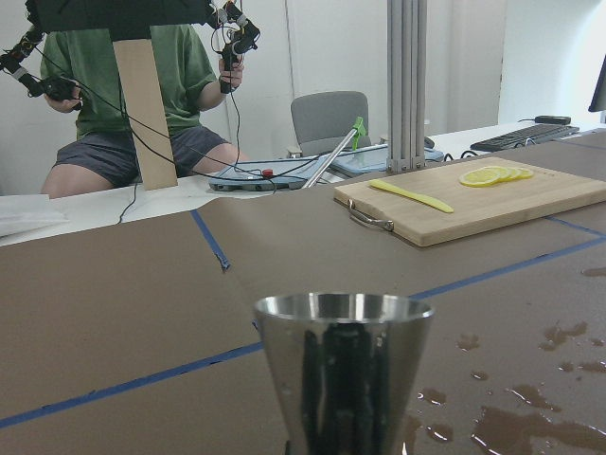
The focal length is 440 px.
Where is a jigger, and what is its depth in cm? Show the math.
Pixel: (342, 374)
Edge pixels: (272, 373), (416, 373)
Apparent size = 416 − 272 = 144 px
Actual size ≈ 5.9 cm
Depth = focal length × actual size / apparent size = 440 × 5.9 / 144 = 18.0 cm
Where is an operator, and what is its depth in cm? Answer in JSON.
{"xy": [90, 81], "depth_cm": 142.3}
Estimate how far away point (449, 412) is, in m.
0.277
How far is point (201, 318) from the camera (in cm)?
40.4
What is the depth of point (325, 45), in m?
2.652
